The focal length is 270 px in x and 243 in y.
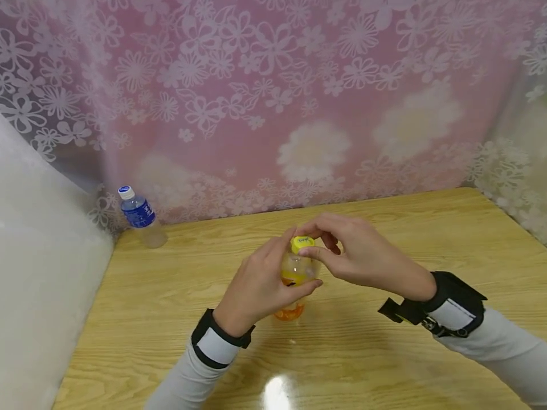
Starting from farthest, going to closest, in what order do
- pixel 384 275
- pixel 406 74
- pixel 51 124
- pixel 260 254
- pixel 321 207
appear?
pixel 321 207, pixel 406 74, pixel 51 124, pixel 260 254, pixel 384 275

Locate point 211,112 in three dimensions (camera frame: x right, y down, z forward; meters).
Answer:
(-0.123, -0.205, 0.537)

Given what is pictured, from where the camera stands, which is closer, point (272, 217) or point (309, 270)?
point (309, 270)

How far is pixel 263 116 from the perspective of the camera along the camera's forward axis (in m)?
0.564

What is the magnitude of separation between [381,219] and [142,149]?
24.42 inches

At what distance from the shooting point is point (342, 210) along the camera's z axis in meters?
0.794

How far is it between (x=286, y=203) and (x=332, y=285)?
0.279m

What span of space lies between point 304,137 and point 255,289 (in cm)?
41.4

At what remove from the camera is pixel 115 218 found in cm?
71.6

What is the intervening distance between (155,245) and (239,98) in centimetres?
48.0

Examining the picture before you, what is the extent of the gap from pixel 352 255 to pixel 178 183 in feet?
1.577

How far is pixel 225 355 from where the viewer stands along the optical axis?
34.9 cm

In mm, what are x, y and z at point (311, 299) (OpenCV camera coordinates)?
(78, 222, 596)

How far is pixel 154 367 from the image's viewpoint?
49.1 cm

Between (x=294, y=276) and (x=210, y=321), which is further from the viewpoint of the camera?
(x=294, y=276)

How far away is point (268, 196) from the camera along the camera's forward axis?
29.77 inches

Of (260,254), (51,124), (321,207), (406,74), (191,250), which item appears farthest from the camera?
(321,207)

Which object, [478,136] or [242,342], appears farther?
[478,136]

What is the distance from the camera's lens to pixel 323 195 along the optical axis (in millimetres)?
780

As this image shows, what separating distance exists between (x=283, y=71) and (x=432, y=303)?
45.1cm

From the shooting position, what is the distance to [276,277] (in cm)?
38.0

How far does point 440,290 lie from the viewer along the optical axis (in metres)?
0.319

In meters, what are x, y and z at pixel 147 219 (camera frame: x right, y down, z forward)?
(-0.310, 0.038, 0.643)
